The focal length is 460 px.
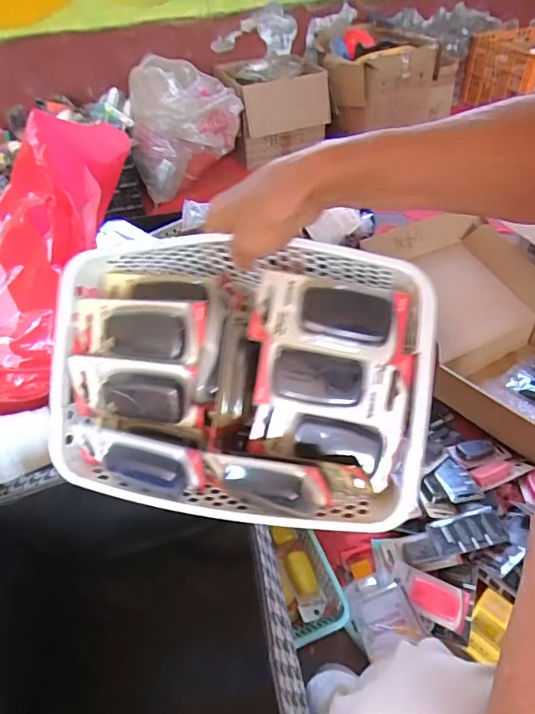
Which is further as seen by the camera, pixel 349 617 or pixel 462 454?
pixel 462 454

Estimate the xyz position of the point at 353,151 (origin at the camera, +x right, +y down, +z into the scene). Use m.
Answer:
(0.054, -0.128, 0.285)

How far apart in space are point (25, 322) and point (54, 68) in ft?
5.198

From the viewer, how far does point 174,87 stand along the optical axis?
143.9 centimetres

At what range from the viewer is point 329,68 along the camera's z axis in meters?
1.678

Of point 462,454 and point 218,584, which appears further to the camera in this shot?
point 462,454

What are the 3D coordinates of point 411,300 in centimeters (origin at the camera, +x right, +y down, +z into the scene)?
(10.7, -4.2, 33.9)

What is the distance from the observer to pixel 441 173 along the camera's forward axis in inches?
11.17

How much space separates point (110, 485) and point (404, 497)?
0.761 ft

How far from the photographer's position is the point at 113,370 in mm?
366

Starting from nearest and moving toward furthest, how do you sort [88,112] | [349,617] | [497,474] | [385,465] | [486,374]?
1. [385,465]
2. [349,617]
3. [497,474]
4. [486,374]
5. [88,112]

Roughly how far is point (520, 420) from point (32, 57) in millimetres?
1945

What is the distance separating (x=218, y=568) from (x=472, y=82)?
255.9cm

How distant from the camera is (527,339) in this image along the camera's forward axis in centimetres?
107.6

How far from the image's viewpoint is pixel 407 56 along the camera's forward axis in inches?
62.64

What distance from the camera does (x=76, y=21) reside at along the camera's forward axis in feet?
5.208

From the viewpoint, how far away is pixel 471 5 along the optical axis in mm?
2121

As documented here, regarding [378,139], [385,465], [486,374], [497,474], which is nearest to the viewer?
[378,139]

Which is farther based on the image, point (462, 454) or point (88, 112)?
point (88, 112)

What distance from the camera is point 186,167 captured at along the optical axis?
1.636 meters

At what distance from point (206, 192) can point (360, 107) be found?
0.672m

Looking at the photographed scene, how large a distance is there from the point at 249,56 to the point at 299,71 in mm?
319

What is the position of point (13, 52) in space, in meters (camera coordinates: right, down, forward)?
(-0.903, -1.081, 1.623)
